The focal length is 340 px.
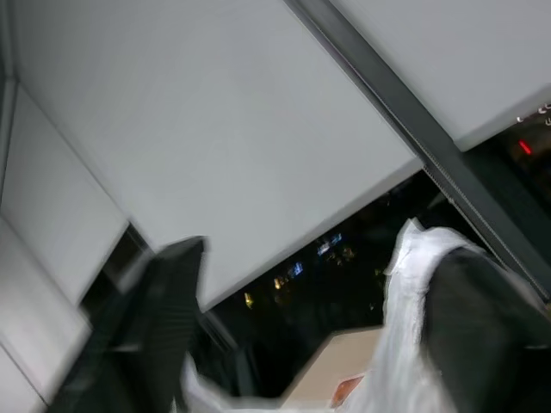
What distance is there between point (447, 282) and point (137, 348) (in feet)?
0.234

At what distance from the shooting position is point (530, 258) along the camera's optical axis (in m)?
0.621

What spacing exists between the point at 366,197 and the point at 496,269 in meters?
0.731

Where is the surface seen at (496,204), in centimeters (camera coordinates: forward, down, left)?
(65.0, -0.4, -43.7)

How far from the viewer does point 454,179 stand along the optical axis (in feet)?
2.169

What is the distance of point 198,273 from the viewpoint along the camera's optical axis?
9.3cm

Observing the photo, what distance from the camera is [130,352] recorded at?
6.5 centimetres

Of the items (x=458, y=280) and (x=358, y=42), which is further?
(x=358, y=42)

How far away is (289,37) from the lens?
770 mm

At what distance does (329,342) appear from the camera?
0.881 meters

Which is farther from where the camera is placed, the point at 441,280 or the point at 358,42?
the point at 358,42

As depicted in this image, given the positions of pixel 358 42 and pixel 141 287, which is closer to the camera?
pixel 141 287

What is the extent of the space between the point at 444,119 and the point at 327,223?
35.3cm

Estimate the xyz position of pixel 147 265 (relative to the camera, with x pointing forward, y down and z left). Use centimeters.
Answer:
(7.8, 1.4, 2.8)

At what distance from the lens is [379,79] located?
701 mm

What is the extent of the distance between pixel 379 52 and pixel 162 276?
2.462 ft

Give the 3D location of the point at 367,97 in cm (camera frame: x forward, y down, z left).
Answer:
(71.9, -23.2, -20.5)

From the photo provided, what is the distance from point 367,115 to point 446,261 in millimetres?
702

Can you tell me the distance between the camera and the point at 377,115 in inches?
28.28

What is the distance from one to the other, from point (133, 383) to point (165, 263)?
2.6 cm

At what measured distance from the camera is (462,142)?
2.184 ft
